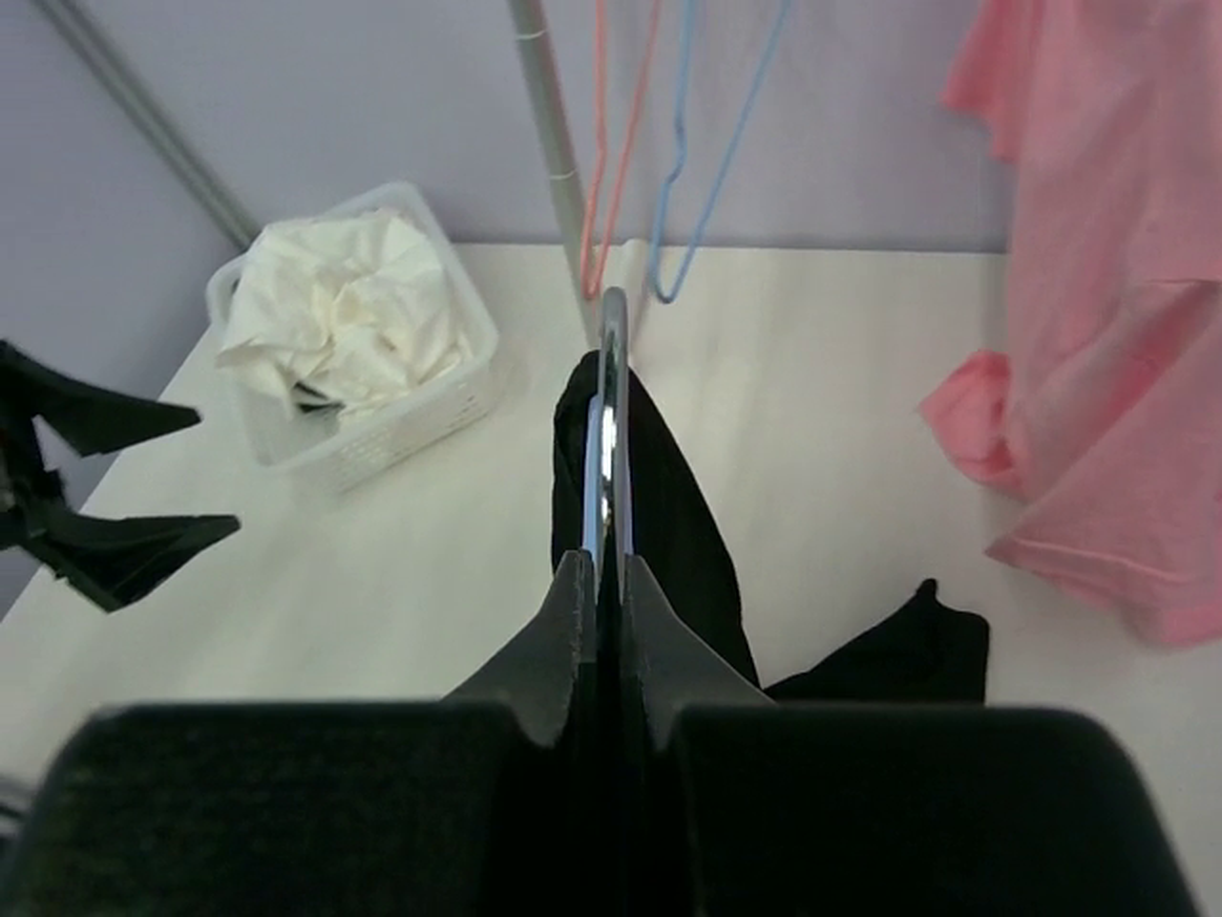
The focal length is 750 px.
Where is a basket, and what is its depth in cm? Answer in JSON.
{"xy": [329, 457], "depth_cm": 67.4}
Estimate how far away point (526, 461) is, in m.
0.738
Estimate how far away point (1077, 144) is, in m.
0.370
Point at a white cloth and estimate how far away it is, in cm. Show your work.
Position in the image: (340, 314)
Opposite edges: (226, 330), (451, 305)
Apparent span = sqrt((451 - 226)**2 + (330 - 305)**2) = 226 px
True span ~ 22.3 cm
Depth = focal length * true span / apparent span = 750 * 22.3 / 226 = 74.0 cm
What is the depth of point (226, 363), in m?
0.743
